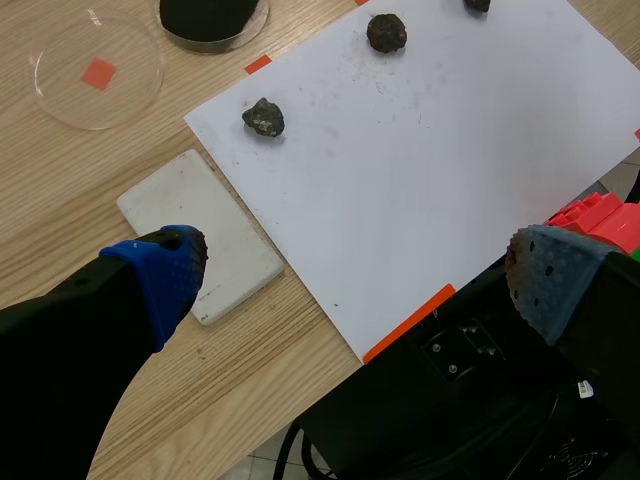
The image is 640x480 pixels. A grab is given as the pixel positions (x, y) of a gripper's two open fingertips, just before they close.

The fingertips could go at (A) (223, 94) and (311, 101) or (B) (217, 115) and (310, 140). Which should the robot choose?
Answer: B

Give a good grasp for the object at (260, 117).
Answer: [[260, 148], [269, 96]]

